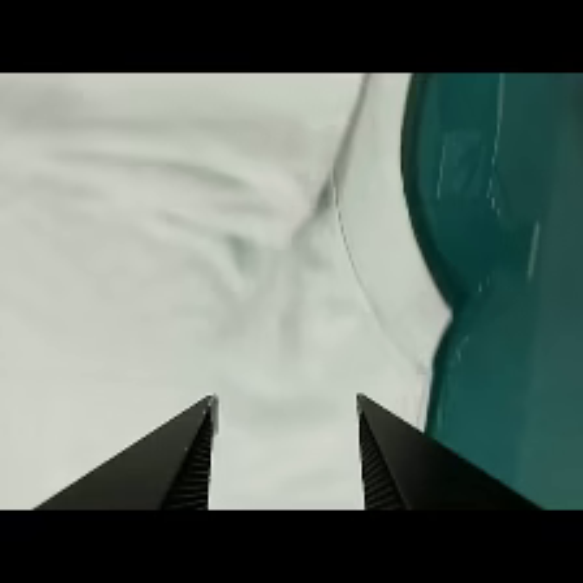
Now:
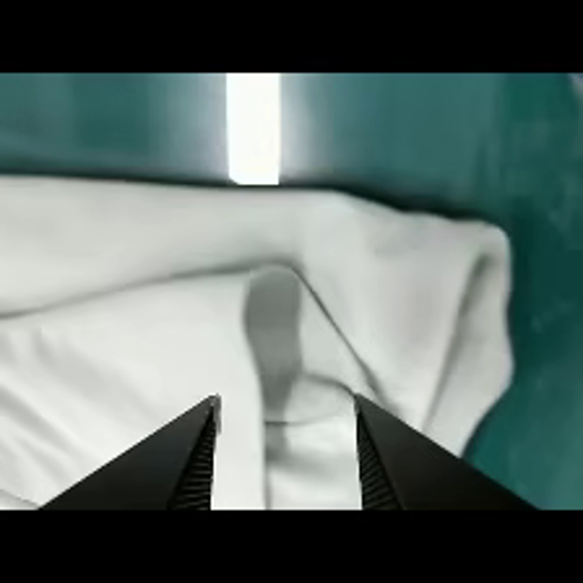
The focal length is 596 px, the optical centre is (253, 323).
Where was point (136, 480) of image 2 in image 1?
on the gripper
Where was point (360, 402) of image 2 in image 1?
on the gripper
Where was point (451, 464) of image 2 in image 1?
on the gripper
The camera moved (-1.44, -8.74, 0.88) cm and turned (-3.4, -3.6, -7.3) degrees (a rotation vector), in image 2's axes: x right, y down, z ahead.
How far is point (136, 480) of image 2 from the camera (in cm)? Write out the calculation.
Match in image 1: it moves with the camera, so can't triangulate
Depth ≈ 11.5 cm
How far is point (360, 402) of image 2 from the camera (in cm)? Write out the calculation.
Match in image 1: it moves with the camera, so can't triangulate
Depth ≈ 15.8 cm
